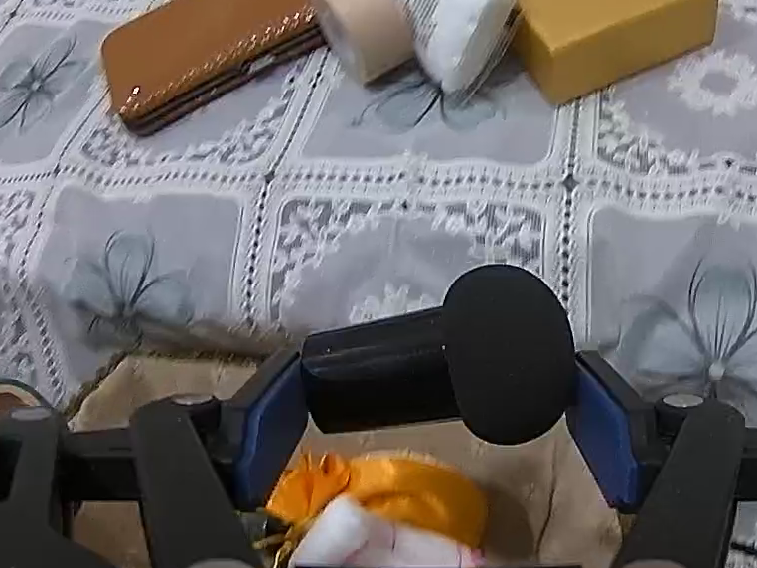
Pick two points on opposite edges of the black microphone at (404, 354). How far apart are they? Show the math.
True span ~ 5.1 cm
Edge pixels: (301, 354), (574, 354)
Apparent span = 574 - 301 = 273 px
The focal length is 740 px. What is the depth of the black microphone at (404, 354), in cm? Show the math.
Depth = focal length * true span / apparent span = 740 * 5.1 / 273 = 13.8 cm
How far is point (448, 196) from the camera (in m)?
0.282
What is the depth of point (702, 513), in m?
0.066
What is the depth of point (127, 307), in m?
0.299
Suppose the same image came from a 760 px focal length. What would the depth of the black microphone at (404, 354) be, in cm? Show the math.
Depth = focal length * true span / apparent span = 760 * 5.1 / 273 = 14.2 cm
